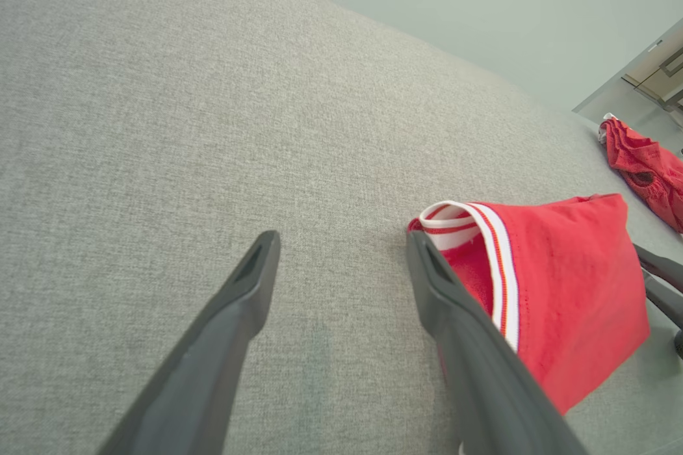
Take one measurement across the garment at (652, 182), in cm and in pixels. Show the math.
Real size ≈ 6.7 cm
Edge pixels: (641, 198), (675, 155)
Size in pixels = √((675 − 641)² + (198 − 155)²) = 55 px
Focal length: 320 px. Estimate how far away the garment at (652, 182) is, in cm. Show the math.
Depth = focal length × real size / size in pixels = 320 × 6.7 / 55 = 39.0 cm
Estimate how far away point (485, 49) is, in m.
0.69
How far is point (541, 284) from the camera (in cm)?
15.4
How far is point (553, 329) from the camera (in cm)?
15.5
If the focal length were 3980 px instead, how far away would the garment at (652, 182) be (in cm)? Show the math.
Depth = focal length × real size / size in pixels = 3980 × 6.7 / 55 = 484.8 cm
